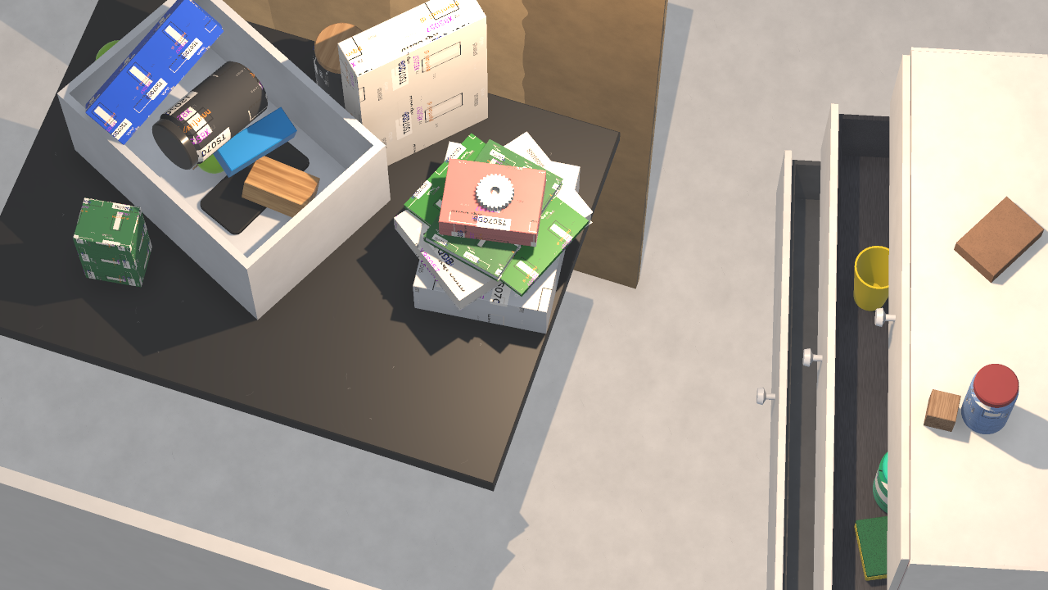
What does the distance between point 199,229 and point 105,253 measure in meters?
0.145

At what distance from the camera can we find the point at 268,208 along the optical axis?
3.895m

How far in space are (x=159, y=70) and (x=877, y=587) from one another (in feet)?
4.295

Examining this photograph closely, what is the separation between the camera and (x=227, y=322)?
382.7 centimetres

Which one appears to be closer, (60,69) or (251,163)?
(251,163)

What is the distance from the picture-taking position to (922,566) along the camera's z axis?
3.766m

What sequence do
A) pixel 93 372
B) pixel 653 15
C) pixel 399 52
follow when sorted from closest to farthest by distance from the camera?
pixel 399 52, pixel 653 15, pixel 93 372

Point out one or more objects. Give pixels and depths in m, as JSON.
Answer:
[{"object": "box", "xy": [112, 242], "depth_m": 3.732}]

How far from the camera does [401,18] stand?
3.689 metres

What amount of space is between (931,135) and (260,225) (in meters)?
0.989

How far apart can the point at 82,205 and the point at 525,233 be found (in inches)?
24.01

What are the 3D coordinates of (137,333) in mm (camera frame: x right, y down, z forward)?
(-537, 54, 3819)

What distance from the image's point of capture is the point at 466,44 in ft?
12.240

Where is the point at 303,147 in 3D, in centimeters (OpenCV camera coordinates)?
(-31.6, -21.2, 393.5)

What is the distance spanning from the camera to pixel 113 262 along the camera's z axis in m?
3.785

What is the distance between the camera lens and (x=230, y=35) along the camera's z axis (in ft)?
12.751

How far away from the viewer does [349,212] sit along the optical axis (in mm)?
3816

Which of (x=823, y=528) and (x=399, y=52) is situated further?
(x=823, y=528)
